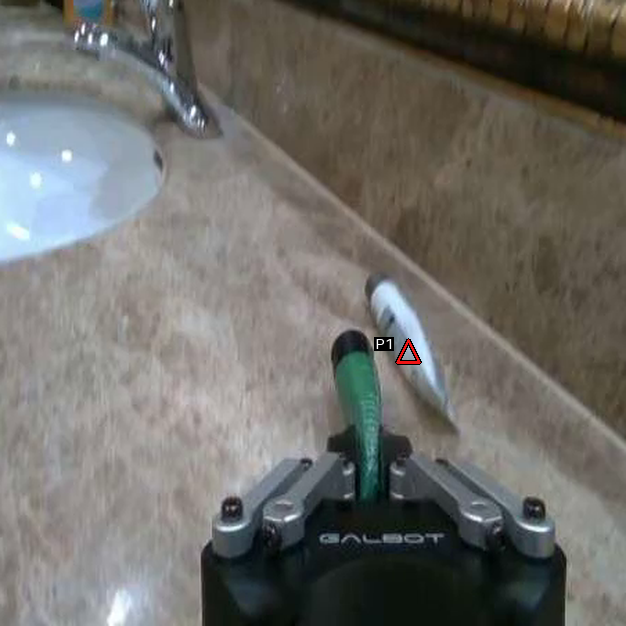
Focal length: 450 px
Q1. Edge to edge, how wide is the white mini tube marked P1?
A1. 2.6 centimetres.

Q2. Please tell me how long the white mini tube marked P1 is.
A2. 10.3 centimetres.

